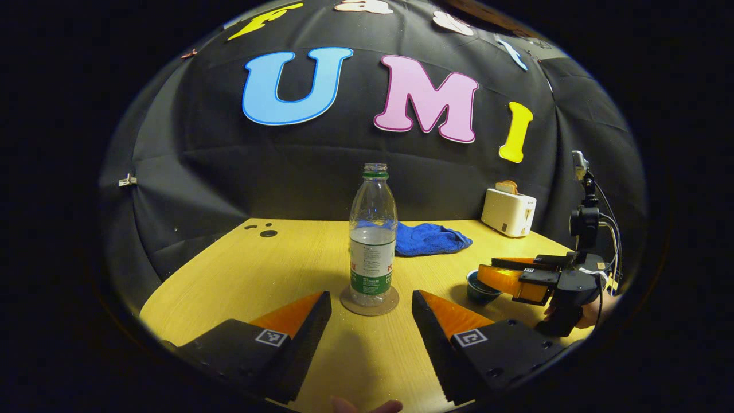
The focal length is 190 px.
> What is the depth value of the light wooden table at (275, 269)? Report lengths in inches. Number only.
12.7
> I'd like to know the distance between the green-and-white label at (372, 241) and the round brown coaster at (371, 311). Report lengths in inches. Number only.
5.2
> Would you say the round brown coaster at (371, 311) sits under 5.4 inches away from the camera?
no
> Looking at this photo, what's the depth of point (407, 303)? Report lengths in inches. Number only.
10.3
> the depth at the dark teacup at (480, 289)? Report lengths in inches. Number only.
8.7
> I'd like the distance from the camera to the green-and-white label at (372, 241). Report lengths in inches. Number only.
8.4
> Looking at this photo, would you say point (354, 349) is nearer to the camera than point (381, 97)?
yes
